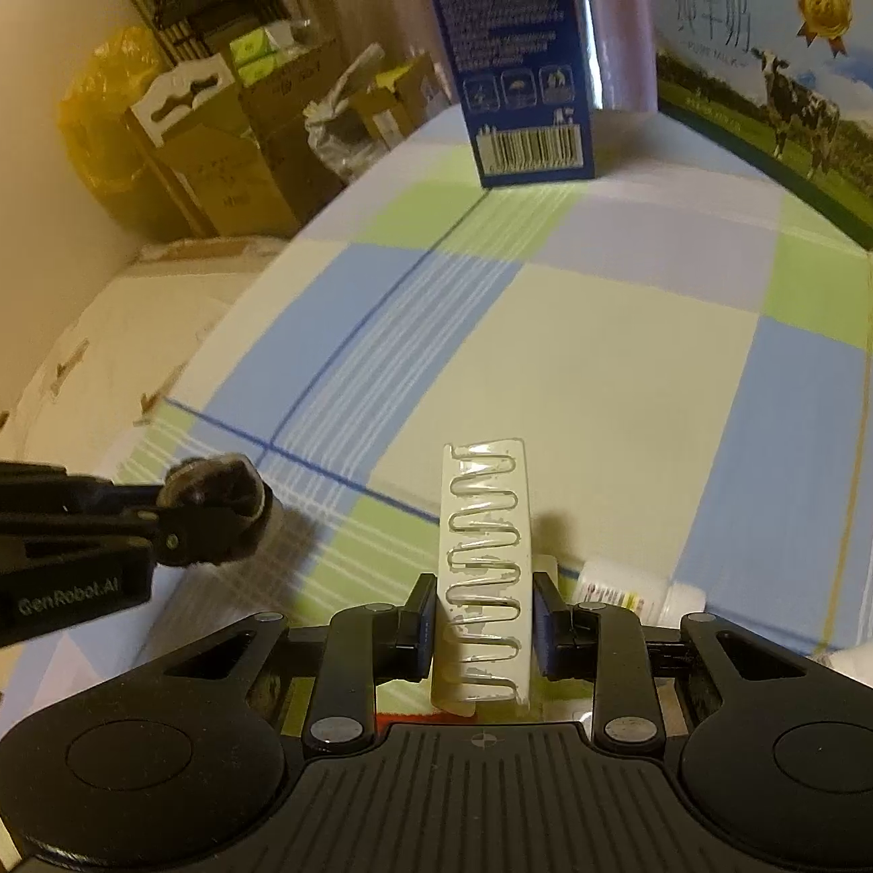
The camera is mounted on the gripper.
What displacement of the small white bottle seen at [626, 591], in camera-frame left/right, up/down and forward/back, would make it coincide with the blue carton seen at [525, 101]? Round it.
left 1 inch, then up 12 inches, then forward 5 inches

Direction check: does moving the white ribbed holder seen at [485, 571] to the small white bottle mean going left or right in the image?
right

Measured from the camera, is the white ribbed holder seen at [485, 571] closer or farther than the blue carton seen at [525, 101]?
closer

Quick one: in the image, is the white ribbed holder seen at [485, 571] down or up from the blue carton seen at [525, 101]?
down

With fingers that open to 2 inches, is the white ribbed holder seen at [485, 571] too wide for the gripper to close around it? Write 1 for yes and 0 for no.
0

